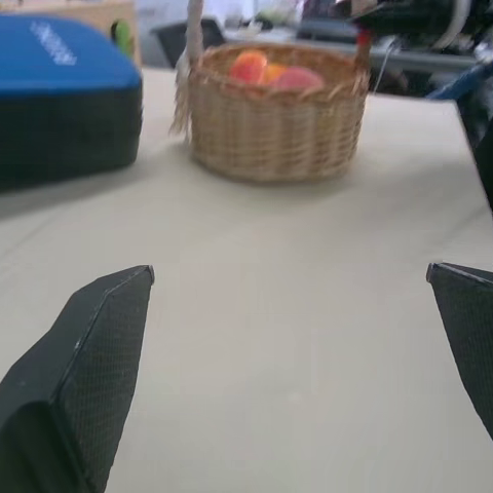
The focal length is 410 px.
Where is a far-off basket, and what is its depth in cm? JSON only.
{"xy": [253, 133], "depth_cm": 38.7}
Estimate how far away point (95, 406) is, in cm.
6.6
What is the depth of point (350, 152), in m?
0.438
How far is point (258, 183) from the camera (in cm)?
41.6
